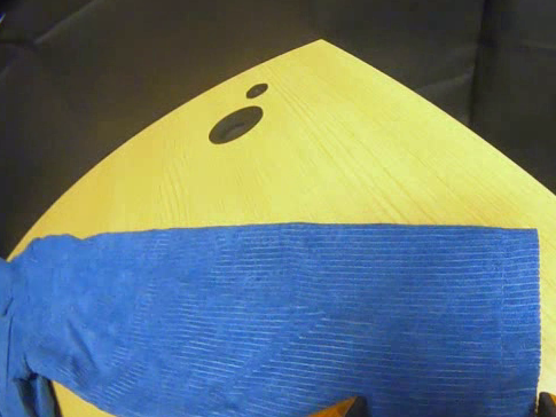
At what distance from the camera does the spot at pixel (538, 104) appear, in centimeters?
I'd say 43.2 cm.

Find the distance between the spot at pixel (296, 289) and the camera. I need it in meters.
Estimated at 0.167 m.

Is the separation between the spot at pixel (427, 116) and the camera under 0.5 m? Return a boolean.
true

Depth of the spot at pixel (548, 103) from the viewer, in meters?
Looks like 0.418 m.

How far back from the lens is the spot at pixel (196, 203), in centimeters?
24.9 cm or so.

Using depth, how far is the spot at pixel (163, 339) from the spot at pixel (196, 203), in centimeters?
Roughly 10.2 cm in a straight line.

